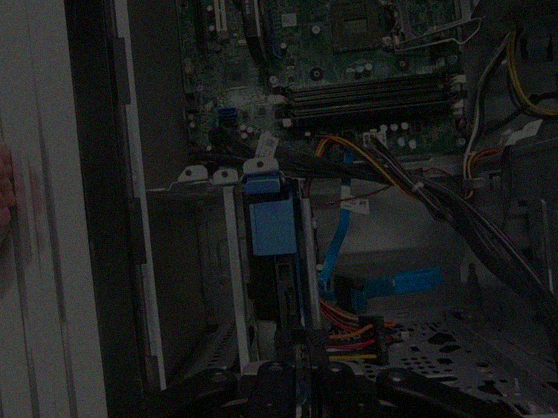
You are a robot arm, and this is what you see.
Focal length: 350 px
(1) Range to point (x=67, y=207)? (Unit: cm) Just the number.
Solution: 34.4
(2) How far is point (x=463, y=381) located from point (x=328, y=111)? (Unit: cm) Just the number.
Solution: 21.8
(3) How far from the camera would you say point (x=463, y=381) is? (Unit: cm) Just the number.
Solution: 20.7
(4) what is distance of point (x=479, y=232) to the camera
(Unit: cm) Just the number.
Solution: 20.8
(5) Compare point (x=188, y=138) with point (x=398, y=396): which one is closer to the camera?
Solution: point (x=398, y=396)
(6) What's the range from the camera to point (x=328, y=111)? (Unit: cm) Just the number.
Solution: 29.3
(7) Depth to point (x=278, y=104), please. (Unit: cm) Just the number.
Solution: 29.3
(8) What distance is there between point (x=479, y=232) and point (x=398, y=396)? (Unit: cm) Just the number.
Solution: 14.4
